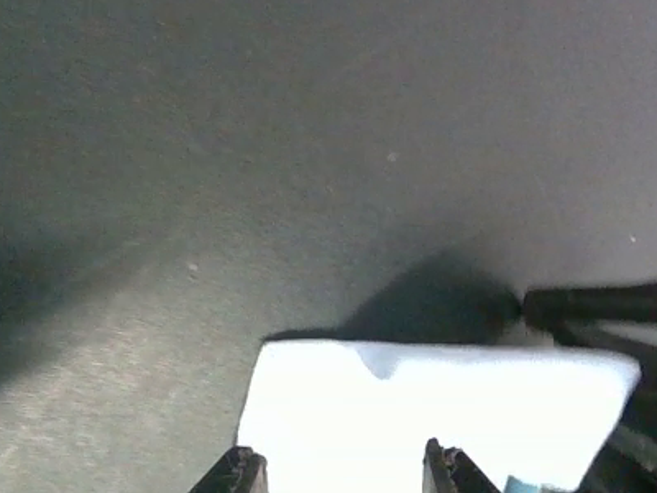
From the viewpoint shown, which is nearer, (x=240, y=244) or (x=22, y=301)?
(x=22, y=301)

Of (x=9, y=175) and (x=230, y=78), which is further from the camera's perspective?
(x=230, y=78)

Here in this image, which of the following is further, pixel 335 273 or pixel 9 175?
pixel 335 273

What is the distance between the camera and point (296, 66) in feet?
0.453

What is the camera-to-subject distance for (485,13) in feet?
0.588

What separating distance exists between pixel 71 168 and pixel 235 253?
0.125ft

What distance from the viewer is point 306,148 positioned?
143 millimetres

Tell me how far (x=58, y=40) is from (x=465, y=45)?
0.358ft

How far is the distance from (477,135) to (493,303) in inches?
2.19

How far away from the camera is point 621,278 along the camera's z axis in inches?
10.77

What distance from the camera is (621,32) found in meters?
0.236

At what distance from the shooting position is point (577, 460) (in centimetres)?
15.8

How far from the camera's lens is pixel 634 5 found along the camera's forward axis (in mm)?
240

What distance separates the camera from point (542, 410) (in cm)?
15.5

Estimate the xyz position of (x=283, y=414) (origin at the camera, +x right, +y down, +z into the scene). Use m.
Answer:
(-0.010, 0.039, 0.149)

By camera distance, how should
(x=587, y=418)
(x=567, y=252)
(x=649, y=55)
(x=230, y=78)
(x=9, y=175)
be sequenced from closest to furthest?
(x=9, y=175)
(x=230, y=78)
(x=587, y=418)
(x=567, y=252)
(x=649, y=55)

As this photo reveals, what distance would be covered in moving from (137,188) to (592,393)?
11.5 centimetres

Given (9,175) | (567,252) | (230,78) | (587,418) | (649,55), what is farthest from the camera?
(649,55)

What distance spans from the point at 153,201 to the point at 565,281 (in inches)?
6.73

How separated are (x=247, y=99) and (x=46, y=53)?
3.9 cm

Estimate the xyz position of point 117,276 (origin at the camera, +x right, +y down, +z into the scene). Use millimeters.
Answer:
(-38, 6, 118)

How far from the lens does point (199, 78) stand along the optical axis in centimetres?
12.3

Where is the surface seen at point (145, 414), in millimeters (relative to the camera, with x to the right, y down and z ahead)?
(-36, 33, 127)
